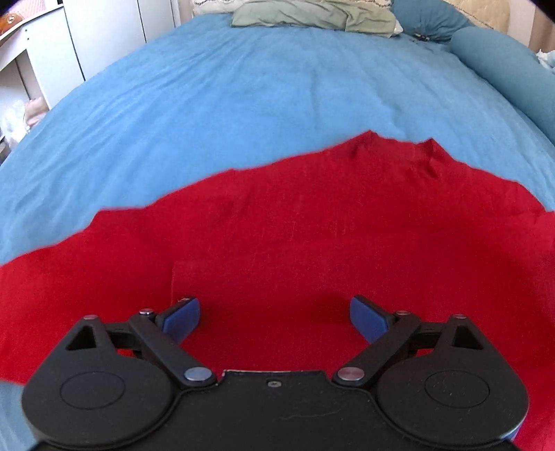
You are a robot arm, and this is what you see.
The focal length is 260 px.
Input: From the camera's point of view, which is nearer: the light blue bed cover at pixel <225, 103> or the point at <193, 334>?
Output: the point at <193, 334>
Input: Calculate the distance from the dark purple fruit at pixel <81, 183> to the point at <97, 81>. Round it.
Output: not visible
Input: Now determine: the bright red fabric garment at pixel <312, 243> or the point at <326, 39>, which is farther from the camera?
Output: the point at <326, 39>
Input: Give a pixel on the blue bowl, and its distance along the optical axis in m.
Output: blue bowl not found
